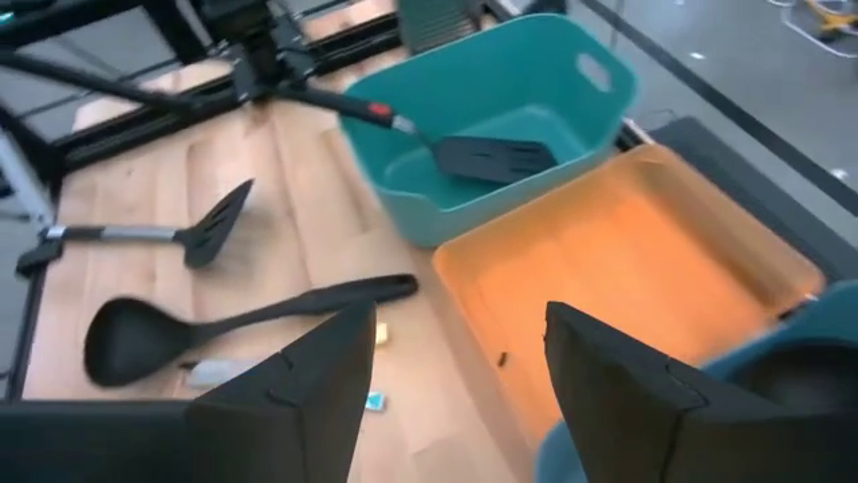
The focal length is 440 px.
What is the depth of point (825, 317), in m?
0.289
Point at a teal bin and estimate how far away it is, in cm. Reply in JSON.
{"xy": [526, 82], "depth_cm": 53.5}
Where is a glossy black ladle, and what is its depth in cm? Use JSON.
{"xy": [138, 337], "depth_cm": 44.0}
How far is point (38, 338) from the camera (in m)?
0.507
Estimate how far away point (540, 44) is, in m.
0.495
